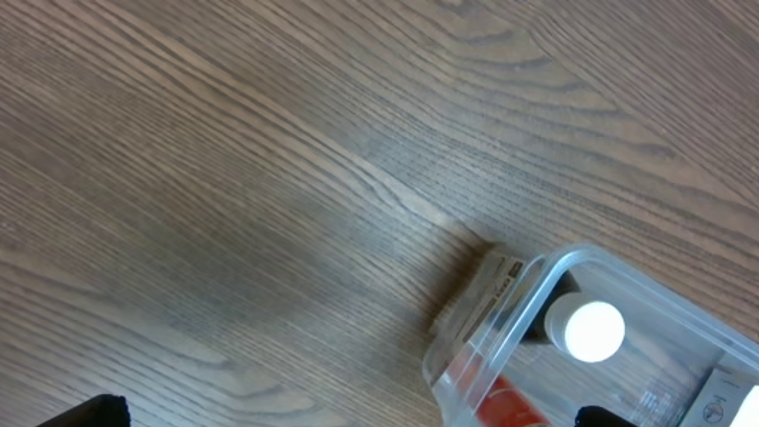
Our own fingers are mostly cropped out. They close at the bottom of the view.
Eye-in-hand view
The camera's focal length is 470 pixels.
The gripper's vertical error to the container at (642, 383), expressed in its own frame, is 16.9 centimetres down.
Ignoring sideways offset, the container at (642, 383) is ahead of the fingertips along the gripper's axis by 20.4 centimetres.
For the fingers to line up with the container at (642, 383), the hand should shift 22.5 centimetres right.
